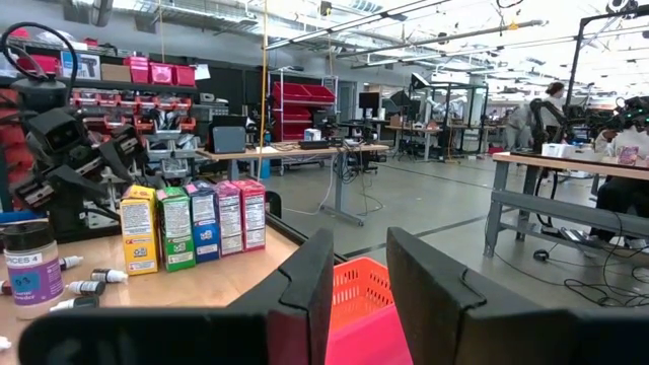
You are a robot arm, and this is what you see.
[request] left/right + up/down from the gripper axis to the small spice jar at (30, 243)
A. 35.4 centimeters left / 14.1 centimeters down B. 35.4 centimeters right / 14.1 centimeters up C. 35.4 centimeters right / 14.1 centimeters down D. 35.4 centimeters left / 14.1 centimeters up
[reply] A
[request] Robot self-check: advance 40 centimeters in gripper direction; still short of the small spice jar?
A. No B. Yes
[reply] A
